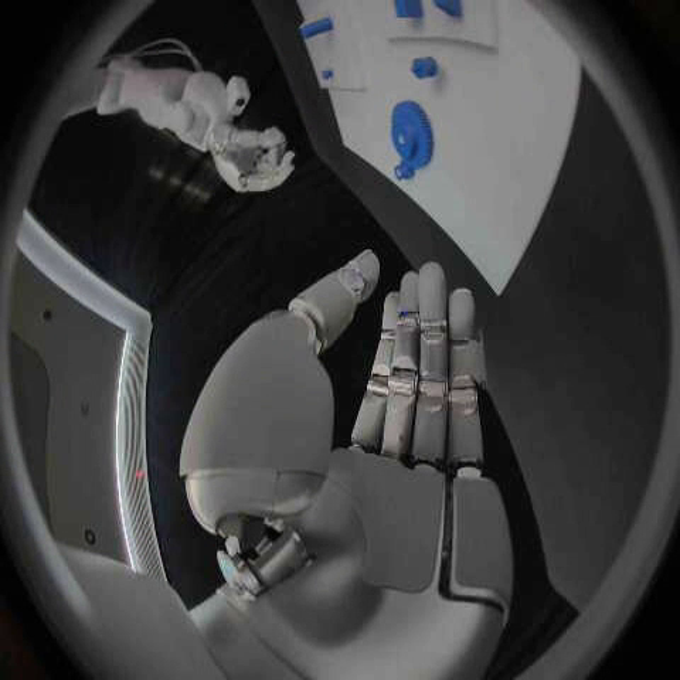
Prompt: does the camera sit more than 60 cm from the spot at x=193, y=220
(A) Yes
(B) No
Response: (A)

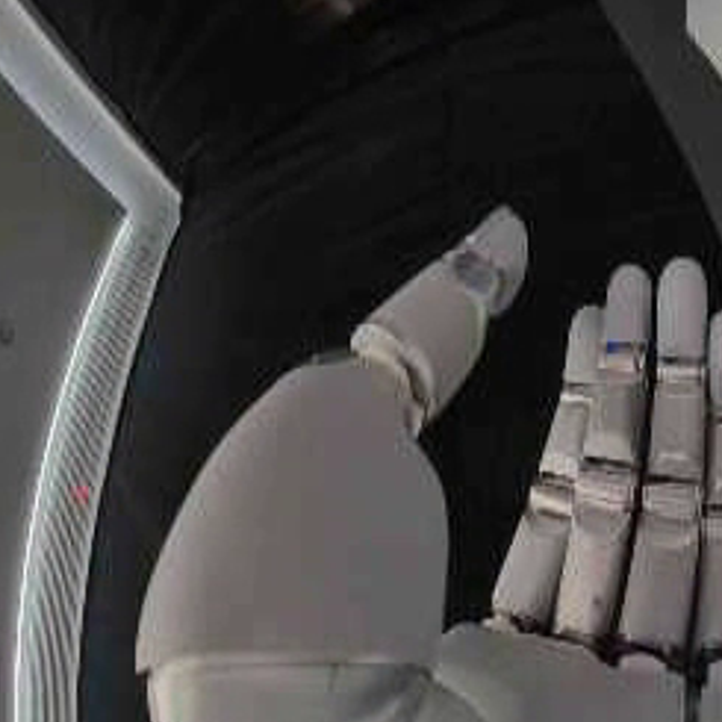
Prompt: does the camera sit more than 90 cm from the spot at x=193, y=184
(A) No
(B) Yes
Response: (B)

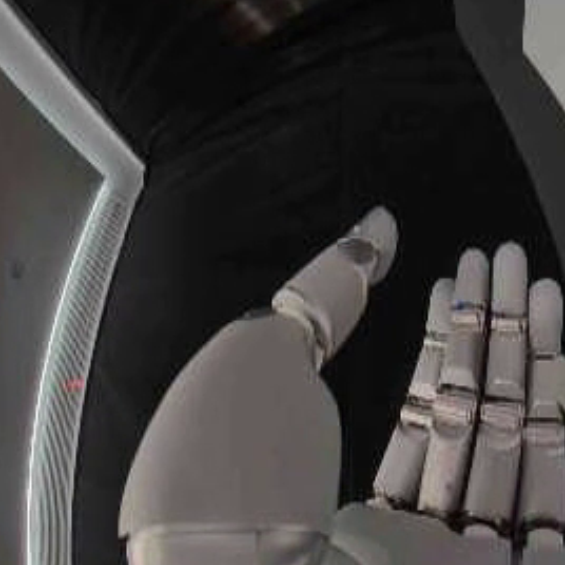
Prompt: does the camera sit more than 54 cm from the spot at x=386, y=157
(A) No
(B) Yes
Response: (B)

